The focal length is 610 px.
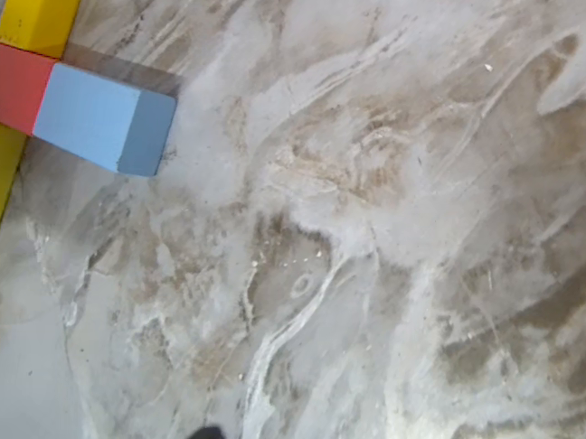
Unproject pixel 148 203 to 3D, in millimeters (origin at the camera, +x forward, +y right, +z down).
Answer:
(256, -49, -7)

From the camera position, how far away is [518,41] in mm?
153

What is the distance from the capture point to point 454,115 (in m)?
0.166

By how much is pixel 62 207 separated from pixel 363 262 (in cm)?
15.3

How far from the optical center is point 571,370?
139mm

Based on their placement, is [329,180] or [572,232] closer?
[572,232]

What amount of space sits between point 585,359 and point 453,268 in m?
0.042

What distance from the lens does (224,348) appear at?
22.2cm

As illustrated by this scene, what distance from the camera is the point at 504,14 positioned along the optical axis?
157mm

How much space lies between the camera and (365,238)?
18.5 cm

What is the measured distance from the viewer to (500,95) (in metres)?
0.157

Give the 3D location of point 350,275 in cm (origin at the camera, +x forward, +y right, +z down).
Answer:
(18.8, 1.7, 1.5)

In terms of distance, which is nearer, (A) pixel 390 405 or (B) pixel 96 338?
(A) pixel 390 405

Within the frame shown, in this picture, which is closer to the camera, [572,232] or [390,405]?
[572,232]

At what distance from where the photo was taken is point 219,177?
23.1 centimetres

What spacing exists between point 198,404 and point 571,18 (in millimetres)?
163

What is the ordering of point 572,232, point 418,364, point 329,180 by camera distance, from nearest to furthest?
1. point 572,232
2. point 418,364
3. point 329,180

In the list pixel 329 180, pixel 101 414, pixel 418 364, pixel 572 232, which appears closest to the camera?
pixel 572 232

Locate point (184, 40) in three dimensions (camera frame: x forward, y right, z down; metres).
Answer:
(0.253, -0.039, -0.065)

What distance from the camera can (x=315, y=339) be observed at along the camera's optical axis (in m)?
0.196

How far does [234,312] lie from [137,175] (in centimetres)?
6.4

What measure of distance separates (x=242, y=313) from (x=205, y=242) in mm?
29

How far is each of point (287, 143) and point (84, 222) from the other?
0.105 metres
